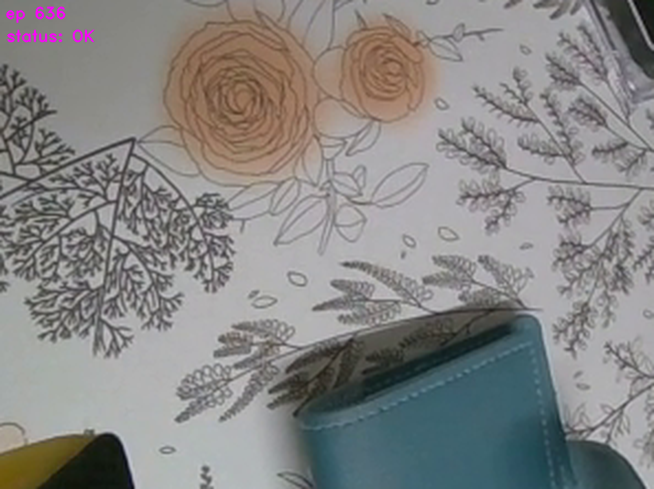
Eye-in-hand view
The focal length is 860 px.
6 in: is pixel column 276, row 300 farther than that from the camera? yes
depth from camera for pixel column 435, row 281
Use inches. 9.4 in
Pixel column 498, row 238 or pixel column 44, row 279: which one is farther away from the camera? pixel column 498, row 238
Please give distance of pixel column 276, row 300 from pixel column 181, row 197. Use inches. 1.4 in
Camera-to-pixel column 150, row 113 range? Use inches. 8.0 in
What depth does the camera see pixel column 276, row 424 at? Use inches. 8.5 in
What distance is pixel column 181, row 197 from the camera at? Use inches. 8.1 in
